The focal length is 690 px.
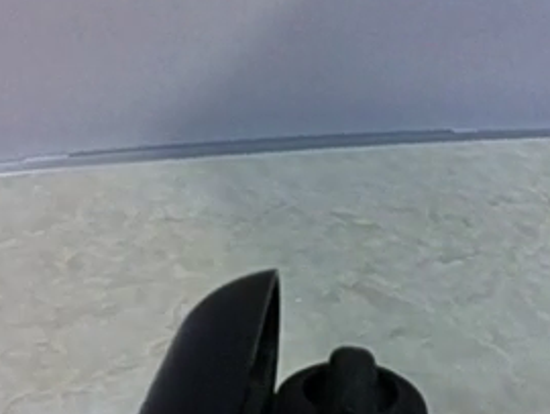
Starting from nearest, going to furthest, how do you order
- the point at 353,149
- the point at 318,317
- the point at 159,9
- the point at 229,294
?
the point at 229,294 < the point at 318,317 < the point at 159,9 < the point at 353,149

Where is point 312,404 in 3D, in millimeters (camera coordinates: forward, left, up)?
(95, -5, -28)

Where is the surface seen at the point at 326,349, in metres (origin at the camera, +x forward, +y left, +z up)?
(0.495, -0.037, -0.103)

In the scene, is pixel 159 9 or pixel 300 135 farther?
pixel 300 135

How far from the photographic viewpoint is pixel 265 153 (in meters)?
0.692

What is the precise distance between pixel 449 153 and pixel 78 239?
0.444 metres

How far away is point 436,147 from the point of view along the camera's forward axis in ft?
2.604

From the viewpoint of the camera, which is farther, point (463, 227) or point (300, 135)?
point (300, 135)

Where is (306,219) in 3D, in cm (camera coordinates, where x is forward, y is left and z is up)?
(61.9, -2.8, -1.1)

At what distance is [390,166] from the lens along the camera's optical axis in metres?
0.730

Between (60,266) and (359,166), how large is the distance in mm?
338

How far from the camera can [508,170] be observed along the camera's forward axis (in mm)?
788

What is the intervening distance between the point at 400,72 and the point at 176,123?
26.3 centimetres

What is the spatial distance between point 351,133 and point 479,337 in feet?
1.050

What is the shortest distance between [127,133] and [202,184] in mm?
94

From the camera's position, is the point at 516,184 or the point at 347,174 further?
the point at 516,184

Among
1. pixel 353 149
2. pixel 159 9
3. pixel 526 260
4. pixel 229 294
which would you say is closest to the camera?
pixel 229 294

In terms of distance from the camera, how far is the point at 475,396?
1.583ft

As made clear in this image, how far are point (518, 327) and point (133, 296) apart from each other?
319 mm

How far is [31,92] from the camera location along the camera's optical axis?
581 mm

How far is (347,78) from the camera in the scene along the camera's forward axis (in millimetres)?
737

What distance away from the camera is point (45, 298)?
474 mm

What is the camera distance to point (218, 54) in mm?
646
